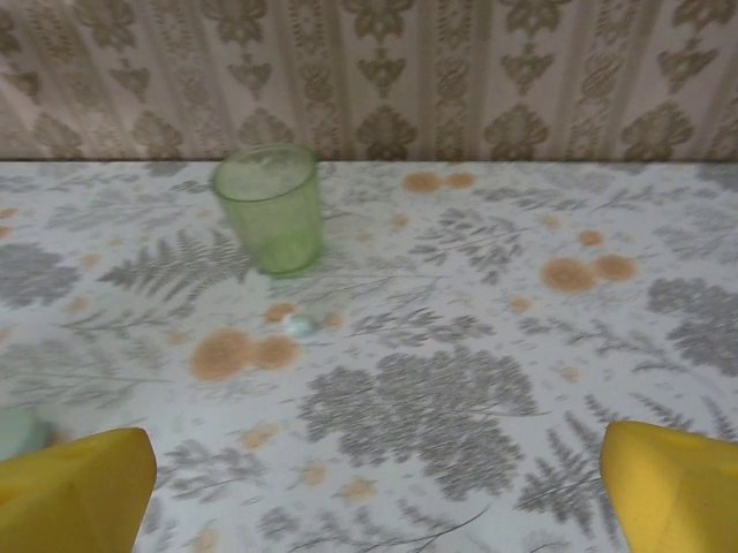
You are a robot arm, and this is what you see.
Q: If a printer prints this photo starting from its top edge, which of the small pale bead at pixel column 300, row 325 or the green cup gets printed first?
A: the green cup
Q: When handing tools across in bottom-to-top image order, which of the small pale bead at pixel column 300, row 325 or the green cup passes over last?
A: the green cup
